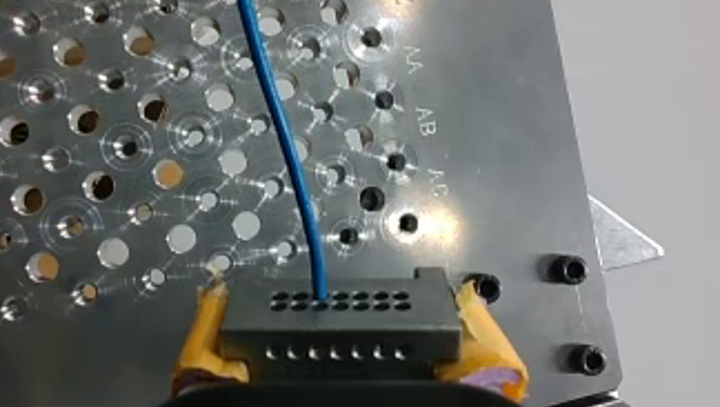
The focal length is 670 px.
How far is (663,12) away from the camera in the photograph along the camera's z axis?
251 mm

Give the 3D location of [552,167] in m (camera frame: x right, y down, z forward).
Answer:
(0.063, -0.012, 0.223)

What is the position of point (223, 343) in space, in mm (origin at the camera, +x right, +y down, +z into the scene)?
(-23, 24, 112)

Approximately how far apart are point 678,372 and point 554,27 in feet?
0.44

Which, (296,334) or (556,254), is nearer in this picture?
(296,334)

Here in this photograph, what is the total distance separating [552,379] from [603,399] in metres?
0.02

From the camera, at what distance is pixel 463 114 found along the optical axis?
21.8 centimetres

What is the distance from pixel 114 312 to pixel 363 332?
0.365ft

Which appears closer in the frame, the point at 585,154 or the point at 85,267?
the point at 85,267

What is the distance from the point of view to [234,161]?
20.3 cm

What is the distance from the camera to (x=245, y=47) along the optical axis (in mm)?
204

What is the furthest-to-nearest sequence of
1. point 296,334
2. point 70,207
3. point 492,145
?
point 492,145, point 70,207, point 296,334

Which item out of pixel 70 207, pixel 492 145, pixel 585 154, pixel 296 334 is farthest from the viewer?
pixel 585 154

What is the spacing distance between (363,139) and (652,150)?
0.367 feet

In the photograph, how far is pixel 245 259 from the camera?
202 mm

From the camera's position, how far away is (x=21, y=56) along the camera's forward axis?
0.19 metres

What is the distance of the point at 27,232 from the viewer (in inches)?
7.49

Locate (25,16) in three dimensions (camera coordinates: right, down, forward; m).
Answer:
(-0.097, -0.054, 0.192)

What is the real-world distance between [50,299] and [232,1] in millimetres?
104

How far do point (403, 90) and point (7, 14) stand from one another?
0.12 m

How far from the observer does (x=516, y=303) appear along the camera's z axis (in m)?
0.22

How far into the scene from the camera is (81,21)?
195 millimetres

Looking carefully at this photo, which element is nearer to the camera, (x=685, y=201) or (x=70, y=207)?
(x=70, y=207)
